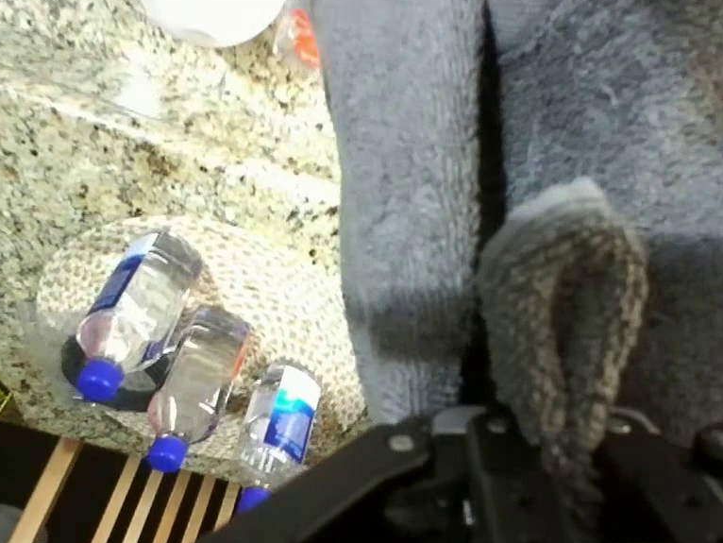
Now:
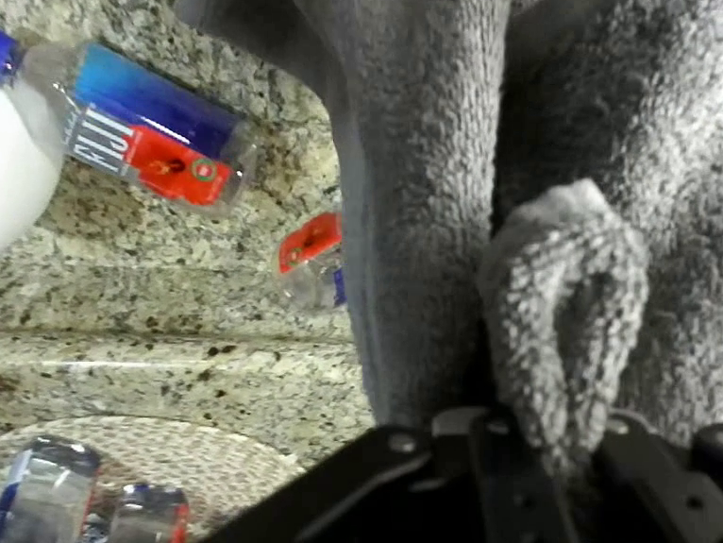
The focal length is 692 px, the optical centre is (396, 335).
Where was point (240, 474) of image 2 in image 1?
[307, 321]
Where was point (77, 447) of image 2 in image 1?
[189, 250]
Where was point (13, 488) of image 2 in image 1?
[137, 258]
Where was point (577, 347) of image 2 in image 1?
moved
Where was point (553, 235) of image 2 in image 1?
moved
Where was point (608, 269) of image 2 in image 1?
moved
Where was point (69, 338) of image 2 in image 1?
[229, 147]
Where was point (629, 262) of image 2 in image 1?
moved
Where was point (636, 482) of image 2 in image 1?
on the gripper
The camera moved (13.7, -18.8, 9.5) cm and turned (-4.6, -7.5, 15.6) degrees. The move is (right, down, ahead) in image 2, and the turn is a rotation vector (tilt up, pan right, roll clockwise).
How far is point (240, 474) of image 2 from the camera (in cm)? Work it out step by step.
Same point in image 1: (307, 321)
Lens distortion: small
Without the rotation = (307, 321) rotated by (4.6, 7.5, -15.6) degrees = (389, 278)
Disparity in y = 278 − 474 = -196 px
Pixels from centre = 278 − 335 = -57 px
Depth = (focal length × move down − pixels from centre × move ahead) / disparity = (692 × (-18.8) − (-57) × 9.5) / (-196) = (-13009.6 − (-541.5)) / (-196) = -12468.1 / (-196) = 63.6 cm
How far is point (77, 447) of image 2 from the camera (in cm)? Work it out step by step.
Same point in image 1: (189, 250)
Lens distortion: small
Without the rotation = (189, 250) rotated by (4.6, 7.5, -15.6) degrees = (260, 243)
Disparity in y = 243 − 447 = -204 px
Pixels from centre = 243 − 335 = -92 px
Depth = (focal length × move down − pixels from centre × move ahead) / disparity = (692 × (-18.8) − (-92) × 9.5) / (-204) = (-13009.6 − (-874)) / (-204) = -12135.6 / (-204) = 59.5 cm
